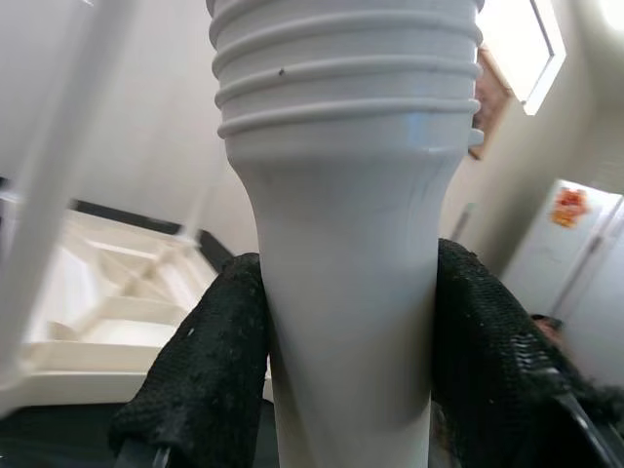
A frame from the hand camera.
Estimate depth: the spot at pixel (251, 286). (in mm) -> 73 millimeters
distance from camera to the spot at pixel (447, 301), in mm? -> 73 millimeters
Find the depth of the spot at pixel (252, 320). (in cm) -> 6.8 centimeters
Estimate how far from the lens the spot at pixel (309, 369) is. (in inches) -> 3.0 inches
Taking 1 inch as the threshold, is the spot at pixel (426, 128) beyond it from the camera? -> yep
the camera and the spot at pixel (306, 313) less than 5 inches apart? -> yep
